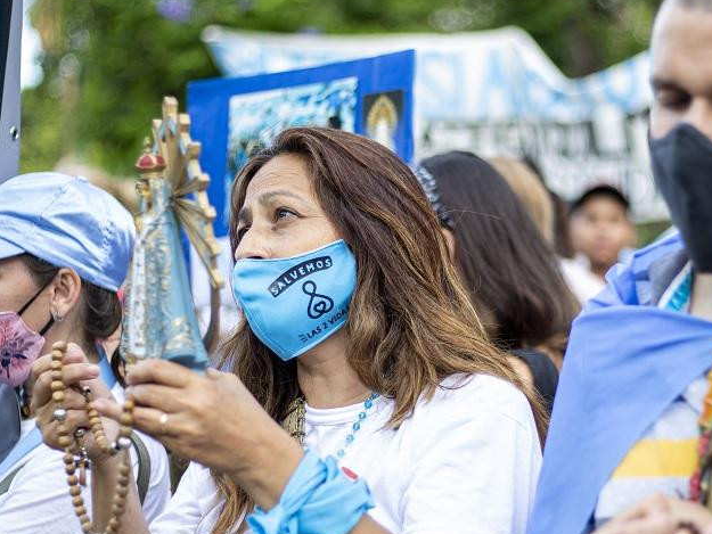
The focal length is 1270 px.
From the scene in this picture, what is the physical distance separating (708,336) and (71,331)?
172 centimetres

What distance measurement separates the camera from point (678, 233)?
2.06 meters

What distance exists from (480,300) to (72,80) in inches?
480

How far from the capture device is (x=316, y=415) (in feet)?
8.77

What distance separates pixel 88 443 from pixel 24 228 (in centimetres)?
77

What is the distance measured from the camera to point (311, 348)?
2668 mm

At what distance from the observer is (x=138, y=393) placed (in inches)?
79.6

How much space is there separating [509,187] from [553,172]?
4712 millimetres

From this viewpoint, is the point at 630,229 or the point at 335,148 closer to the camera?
the point at 335,148

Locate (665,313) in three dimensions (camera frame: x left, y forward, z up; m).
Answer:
(-0.49, 2.00, -0.07)

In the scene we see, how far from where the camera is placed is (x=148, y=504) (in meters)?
3.07

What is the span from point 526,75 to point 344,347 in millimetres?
6677

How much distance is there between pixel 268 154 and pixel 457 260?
52.2 inches

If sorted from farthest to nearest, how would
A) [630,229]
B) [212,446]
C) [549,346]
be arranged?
[630,229] > [549,346] > [212,446]

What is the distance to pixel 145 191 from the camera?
2233 mm

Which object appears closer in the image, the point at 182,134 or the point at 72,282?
the point at 182,134

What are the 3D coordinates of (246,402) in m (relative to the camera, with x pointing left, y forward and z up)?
(0.18, 2.09, -0.22)

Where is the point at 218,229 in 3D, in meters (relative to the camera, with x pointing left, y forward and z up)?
(0.48, 4.48, 0.13)

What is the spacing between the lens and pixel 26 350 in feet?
9.99

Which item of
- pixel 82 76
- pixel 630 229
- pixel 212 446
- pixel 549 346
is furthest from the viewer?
pixel 82 76

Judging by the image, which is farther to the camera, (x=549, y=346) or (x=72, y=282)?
(x=549, y=346)

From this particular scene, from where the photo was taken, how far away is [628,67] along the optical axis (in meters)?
8.77

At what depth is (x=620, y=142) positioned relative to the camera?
28.7 ft
